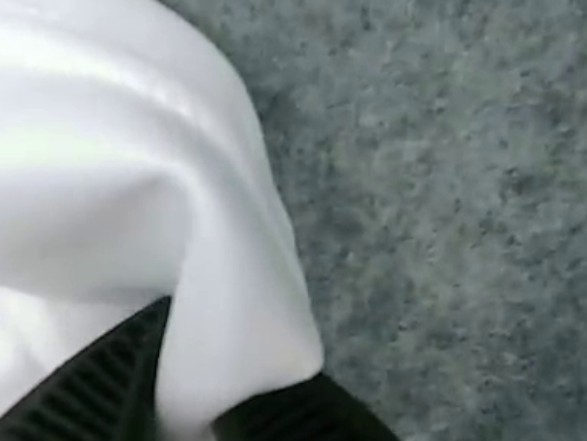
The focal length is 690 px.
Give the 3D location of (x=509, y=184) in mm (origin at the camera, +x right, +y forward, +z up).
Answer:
(34, 113, 6)

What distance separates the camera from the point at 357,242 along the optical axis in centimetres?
11.5

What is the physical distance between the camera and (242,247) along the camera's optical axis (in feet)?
0.33

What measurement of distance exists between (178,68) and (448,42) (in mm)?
39

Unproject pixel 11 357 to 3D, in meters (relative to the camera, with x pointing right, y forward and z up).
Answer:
(-0.047, 0.112, -0.023)

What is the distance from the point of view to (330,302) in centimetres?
12.0

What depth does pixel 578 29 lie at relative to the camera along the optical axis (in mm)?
104

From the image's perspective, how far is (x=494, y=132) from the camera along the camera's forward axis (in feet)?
0.36

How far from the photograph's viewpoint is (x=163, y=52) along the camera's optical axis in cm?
9.5

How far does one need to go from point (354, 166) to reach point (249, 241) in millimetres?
22

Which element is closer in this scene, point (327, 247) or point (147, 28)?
point (147, 28)

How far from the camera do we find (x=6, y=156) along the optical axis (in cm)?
9.3

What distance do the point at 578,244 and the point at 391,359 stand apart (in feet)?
0.12

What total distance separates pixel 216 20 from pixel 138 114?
0.02 metres

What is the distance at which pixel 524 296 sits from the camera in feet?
0.40

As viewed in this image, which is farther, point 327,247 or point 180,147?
point 327,247
